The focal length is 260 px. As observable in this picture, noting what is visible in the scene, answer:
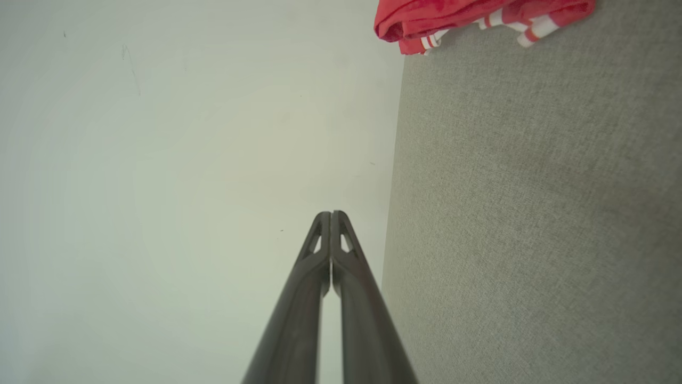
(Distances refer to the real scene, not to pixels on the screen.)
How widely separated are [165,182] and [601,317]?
588 mm

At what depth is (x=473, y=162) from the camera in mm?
220

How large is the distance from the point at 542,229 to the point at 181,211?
55.3 cm

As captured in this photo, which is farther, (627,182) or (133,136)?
(133,136)

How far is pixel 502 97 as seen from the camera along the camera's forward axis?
185 millimetres

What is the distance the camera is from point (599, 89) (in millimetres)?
120

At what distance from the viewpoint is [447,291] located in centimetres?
26.8

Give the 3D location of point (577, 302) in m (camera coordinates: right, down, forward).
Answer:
(0.128, 0.050, 0.136)

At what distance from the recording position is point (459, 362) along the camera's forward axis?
24.8cm

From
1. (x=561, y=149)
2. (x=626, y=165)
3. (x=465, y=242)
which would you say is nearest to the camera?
(x=626, y=165)

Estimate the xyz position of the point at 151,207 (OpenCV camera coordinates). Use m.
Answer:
(-0.365, -0.008, 0.491)

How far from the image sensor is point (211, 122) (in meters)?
0.456

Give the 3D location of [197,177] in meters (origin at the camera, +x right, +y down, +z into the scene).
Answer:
(-0.267, -0.063, 0.481)

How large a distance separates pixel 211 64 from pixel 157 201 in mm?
268

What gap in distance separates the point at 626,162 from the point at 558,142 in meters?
0.037

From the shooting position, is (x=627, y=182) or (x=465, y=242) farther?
(x=465, y=242)

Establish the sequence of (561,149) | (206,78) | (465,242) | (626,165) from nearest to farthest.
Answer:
(626,165) → (561,149) → (465,242) → (206,78)

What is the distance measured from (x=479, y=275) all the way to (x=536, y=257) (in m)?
0.063

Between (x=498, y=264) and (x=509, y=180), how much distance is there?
0.063 m

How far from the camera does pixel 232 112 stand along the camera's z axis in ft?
1.490

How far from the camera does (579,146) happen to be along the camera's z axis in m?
0.131

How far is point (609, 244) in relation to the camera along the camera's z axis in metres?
0.120
